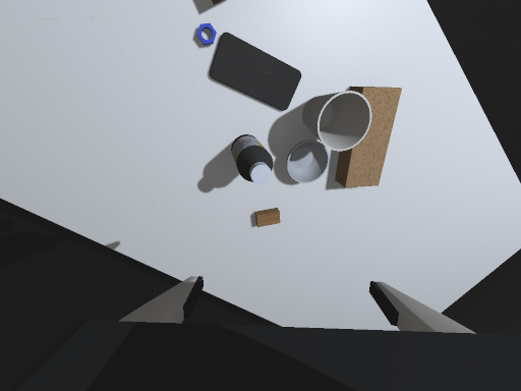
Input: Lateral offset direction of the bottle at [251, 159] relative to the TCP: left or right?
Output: Left
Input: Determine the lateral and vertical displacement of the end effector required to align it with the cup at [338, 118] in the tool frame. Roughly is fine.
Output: Right 5 in and up 4 in
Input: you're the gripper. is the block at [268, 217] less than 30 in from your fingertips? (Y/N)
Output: Y
